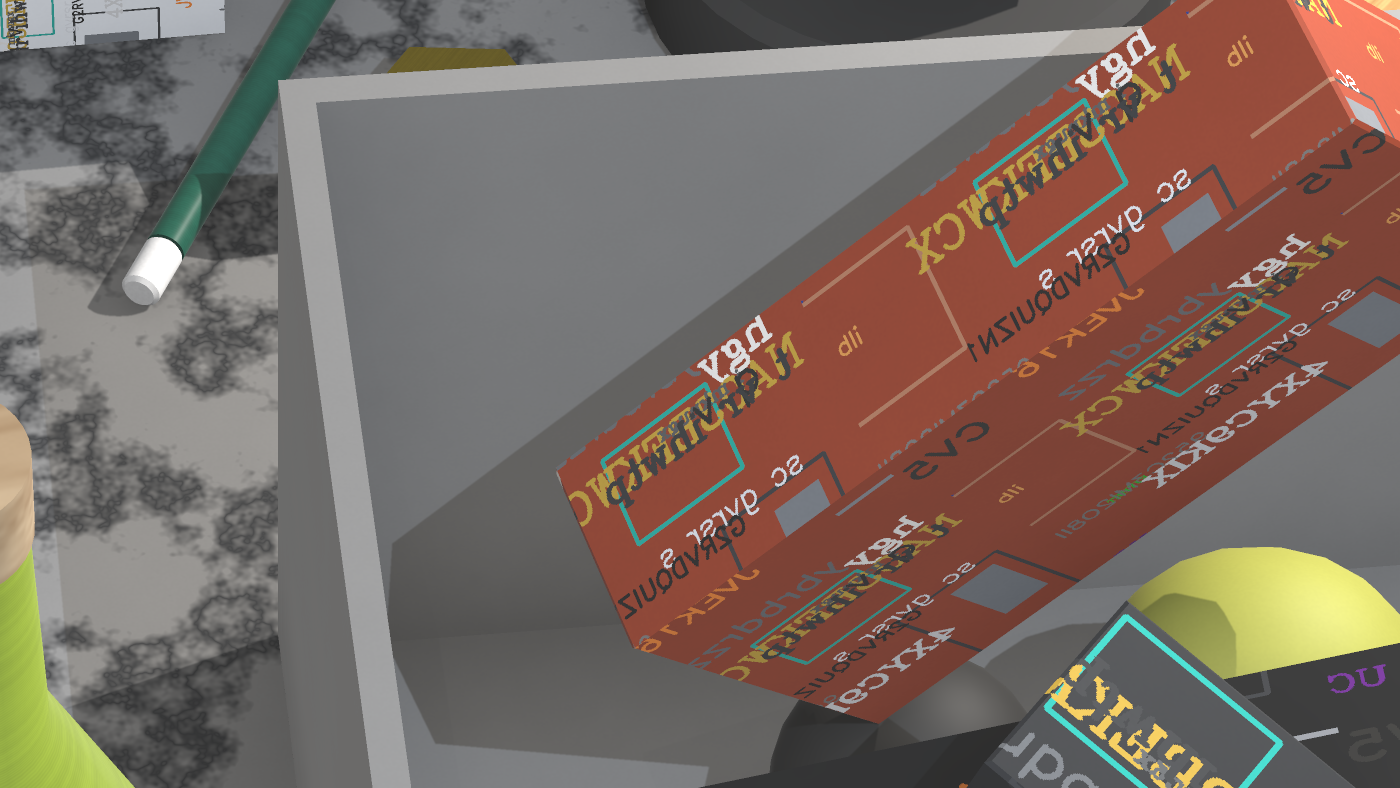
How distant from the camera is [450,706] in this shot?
4.160 feet

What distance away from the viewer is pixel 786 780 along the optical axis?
1060 mm

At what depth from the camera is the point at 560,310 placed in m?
1.208

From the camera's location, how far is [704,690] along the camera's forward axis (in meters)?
1.275

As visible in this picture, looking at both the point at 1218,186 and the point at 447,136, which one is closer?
the point at 1218,186

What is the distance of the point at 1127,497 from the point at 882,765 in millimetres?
105

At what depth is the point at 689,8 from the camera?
138.4 cm

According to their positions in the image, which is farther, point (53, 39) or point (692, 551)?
point (53, 39)

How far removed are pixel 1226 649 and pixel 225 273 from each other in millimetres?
317

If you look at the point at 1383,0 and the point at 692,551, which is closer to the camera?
the point at 692,551

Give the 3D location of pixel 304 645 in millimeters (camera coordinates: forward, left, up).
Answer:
(1197, 80, -51)

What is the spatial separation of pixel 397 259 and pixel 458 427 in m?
0.054

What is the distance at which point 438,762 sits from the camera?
4.126ft

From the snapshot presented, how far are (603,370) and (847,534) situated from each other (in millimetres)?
131

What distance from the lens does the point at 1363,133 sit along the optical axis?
3.449 feet

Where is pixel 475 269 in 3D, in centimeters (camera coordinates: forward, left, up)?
(119.5, 4.5, 2.5)

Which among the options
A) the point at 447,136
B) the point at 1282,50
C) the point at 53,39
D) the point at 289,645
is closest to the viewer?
the point at 1282,50

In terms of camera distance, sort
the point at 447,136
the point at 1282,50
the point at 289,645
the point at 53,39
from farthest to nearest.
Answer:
the point at 53,39 > the point at 289,645 > the point at 447,136 > the point at 1282,50

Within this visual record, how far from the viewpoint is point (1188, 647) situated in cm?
113.1

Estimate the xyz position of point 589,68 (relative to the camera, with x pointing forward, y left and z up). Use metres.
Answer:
(1.163, 0.022, 0.064)

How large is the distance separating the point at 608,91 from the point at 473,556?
0.461 ft

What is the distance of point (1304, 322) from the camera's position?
1.104 m

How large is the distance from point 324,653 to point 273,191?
253mm
